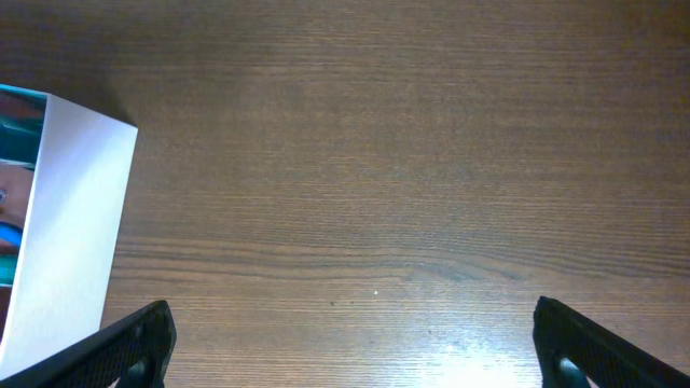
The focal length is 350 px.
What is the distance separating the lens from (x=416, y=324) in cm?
29.8

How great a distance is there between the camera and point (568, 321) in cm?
8.0

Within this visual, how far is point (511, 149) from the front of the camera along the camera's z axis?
30.5cm

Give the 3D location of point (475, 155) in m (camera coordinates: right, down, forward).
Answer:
(0.117, -0.032, 0.304)

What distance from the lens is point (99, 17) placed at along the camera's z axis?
0.993 feet

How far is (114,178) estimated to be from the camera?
27.9 centimetres

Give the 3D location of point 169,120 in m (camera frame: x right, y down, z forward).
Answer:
(-0.148, -0.063, 0.300)

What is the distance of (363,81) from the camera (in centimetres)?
30.5

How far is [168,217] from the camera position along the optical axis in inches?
11.70

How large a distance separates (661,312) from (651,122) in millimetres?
167

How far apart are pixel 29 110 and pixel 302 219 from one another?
21.3cm

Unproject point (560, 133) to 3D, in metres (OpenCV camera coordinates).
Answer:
(0.192, -0.053, 0.306)

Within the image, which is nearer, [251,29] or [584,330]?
[584,330]

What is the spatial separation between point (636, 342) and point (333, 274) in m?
0.270

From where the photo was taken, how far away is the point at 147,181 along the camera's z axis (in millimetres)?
298

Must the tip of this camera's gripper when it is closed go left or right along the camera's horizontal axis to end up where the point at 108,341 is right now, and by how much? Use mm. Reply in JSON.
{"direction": "left", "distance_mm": 47}

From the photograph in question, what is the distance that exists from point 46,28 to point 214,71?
0.150 metres

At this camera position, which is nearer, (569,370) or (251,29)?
(569,370)

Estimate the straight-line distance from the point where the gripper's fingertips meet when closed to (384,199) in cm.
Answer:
21.1

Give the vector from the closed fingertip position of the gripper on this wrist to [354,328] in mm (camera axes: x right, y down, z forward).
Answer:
(11, 80, 202)

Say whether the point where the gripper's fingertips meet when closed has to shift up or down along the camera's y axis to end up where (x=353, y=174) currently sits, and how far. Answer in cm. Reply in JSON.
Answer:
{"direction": "up", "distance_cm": 5.1}

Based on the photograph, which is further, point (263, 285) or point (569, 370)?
point (263, 285)

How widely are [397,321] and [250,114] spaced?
21.7 centimetres

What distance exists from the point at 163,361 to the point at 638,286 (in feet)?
1.228

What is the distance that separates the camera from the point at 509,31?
0.309 metres
